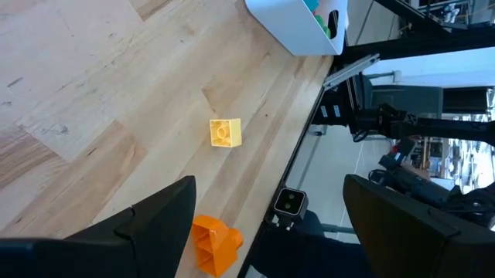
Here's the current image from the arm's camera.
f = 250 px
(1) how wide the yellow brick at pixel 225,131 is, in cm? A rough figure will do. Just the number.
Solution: 4
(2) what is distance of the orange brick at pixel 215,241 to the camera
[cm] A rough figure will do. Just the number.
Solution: 27
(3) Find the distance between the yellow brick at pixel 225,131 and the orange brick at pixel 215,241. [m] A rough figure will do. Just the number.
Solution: 0.12
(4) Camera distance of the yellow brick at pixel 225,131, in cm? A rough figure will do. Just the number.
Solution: 29
